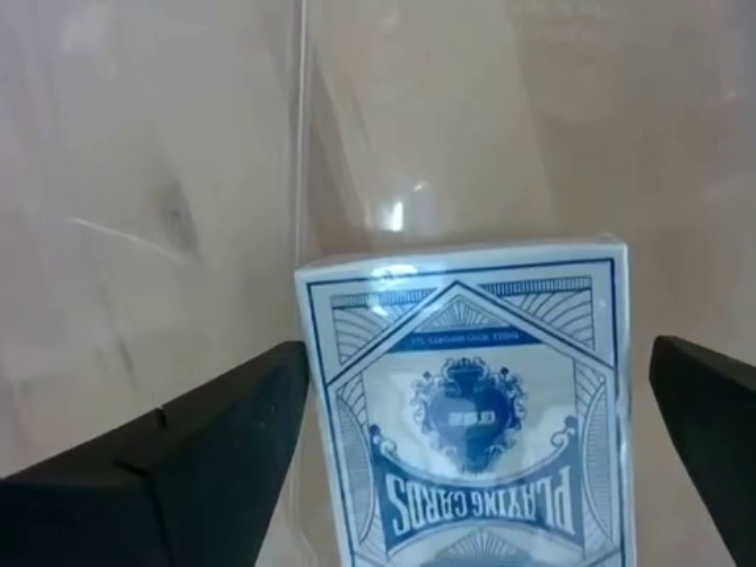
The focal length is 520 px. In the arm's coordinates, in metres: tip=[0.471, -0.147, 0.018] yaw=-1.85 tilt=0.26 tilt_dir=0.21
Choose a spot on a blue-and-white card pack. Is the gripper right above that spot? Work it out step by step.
Blue-and-white card pack: pixel (468, 339)
Spot straight below the gripper: (492, 368)
Gap right in the picture ≈ -0.005 m
Gap up in the picture ≈ 0.007 m
Picture right, in the arm's axes = (cos(yaw), sin(yaw)) = (cos(-1.85), sin(-1.85)) = (-0.276, -0.961)
Picture up, in the arm's axes = (-sin(yaw), cos(yaw)) = (0.961, -0.276)
Move = gap right * picture right + gap up * picture up = -0.005 * (-0.276, -0.961) + 0.007 * (0.961, -0.276) = (0.008, 0.003) m
Target = tip + move = (0.471, -0.147) + (0.008, 0.003) = (0.479, -0.144) m
Distance to move = sqrt(0.008^2 + 0.003^2) = 0.009 m
Lined up (within 0.02 m)? 0.009 < 0.02, so yes
